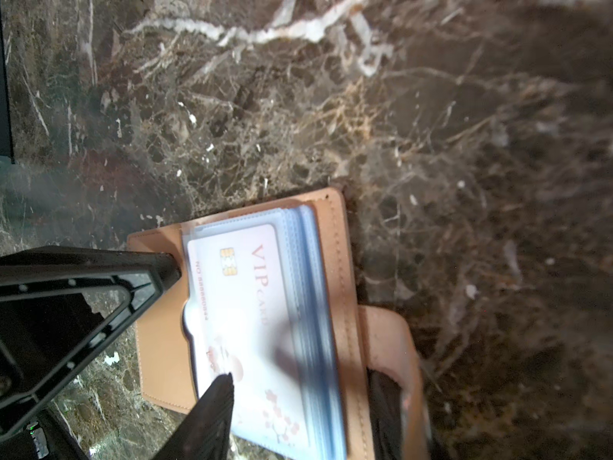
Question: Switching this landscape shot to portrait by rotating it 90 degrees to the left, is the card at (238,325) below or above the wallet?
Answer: below

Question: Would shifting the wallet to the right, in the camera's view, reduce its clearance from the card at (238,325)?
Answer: no

